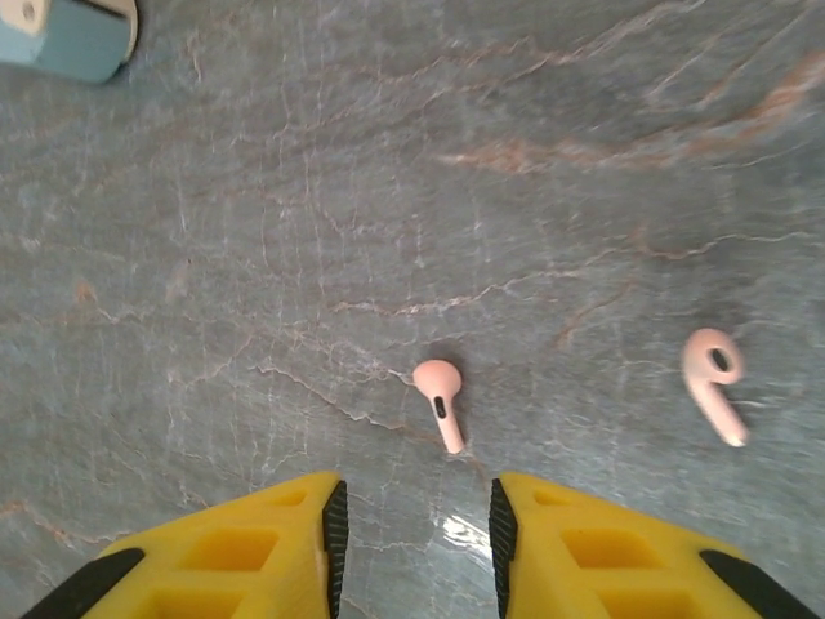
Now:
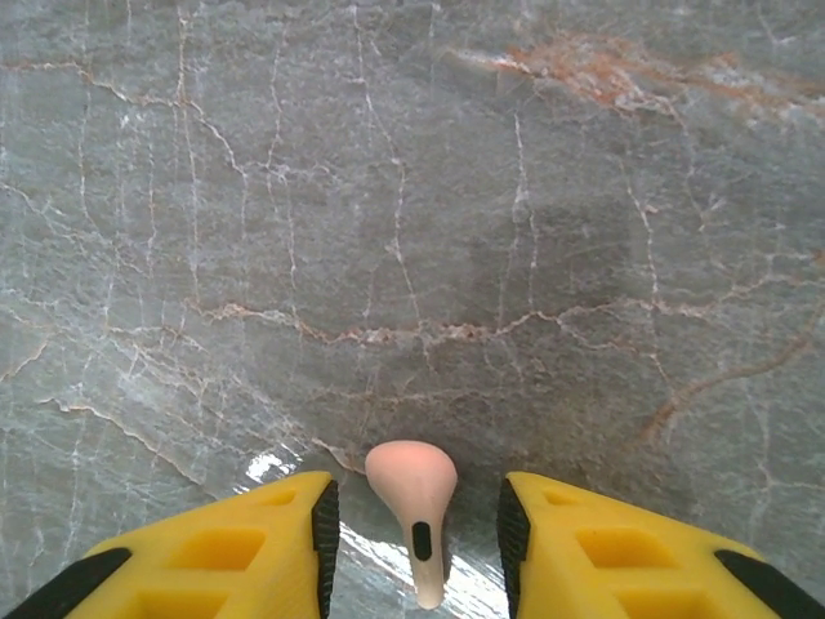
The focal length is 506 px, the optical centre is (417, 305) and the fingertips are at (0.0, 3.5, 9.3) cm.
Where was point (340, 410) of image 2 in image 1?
[401, 352]
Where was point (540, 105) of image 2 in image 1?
[481, 177]
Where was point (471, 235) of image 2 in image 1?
[455, 249]
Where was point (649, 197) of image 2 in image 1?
[539, 217]
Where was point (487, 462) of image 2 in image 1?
[478, 371]
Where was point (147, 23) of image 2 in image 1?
[289, 164]
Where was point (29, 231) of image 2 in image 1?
[239, 278]
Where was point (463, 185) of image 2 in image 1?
[448, 223]
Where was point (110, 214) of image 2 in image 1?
[278, 263]
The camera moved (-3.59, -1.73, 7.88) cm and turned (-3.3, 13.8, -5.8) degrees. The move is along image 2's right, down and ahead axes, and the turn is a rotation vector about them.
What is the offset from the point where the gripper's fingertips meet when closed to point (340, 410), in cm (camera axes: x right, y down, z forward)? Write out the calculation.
In image 1: (401, 352)
Lens distortion: small
Corrected for the turn = (401, 352) rotated by (3.3, -13.8, 5.8) degrees = (273, 316)
Disparity in y = 316 - 410 = -94 px
Pixels from centre = 316 - 305 = 11 px
Depth = (focal length · move down - pixels from centre · move ahead) / disparity = (506 · (-1.73) - 11 · 7.88) / (-94) = (-875.38 - 86.68) / (-94) = -962.06 / (-94) = 10.2 cm
Right of the camera = (x - centre x) · depth / focal length = (340 - 417) · 10.2 / 506 = -1.6 cm
Down from the camera = (y - centre y) · depth / focal length = (410 - 305) · 10.2 / 506 = 2.1 cm
Offset = (right, down, depth) - fingertips = (-1.6, 2.1, 10.2) - (0.0, 3.5, 9.3) = (-1.6, -1.4, 0.9) cm
If I closed now, would that point be between the fingertips? maybe
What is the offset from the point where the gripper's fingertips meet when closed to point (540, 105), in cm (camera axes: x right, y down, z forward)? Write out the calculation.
In image 1: (481, 177)
Lens distortion: small
Corrected for the turn = (481, 177) rotated by (3.3, -13.8, 5.8) degrees = (373, 147)
Disparity in x = 373 - 540 = -167 px
Pixels from centre = 373 - 417 = -44 px
Depth = (focal length · move right - pixels from centre · move ahead) / disparity = (506 · (-3.59) - (-44) · 7.88) / (-167) = (-1816.54 - (-346.72)) / (-167) = -1469.82 / (-167) = 8.8 cm
Right of the camera = (x - centre x) · depth / focal length = (540 - 417) · 8.8 / 506 = 2.1 cm
Down from the camera = (y - centre y) · depth / focal length = (105 - 305) · 8.8 / 506 = -3.5 cm
Offset = (right, down, depth) - fingertips = (2.1, -3.5, 8.8) - (0.0, 3.5, 9.3) = (2.1, -7.0, -0.5) cm
If I closed now, would that point be between the fingertips? no
